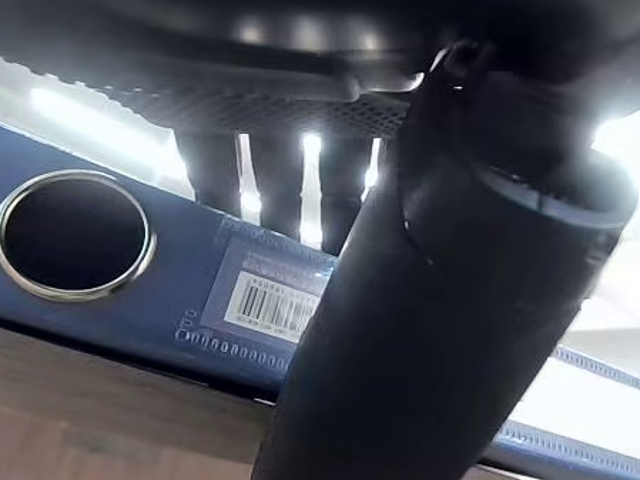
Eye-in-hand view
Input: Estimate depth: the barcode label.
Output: 9.7 cm
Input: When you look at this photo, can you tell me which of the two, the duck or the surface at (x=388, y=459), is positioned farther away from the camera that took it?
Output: I can't see the duck here.
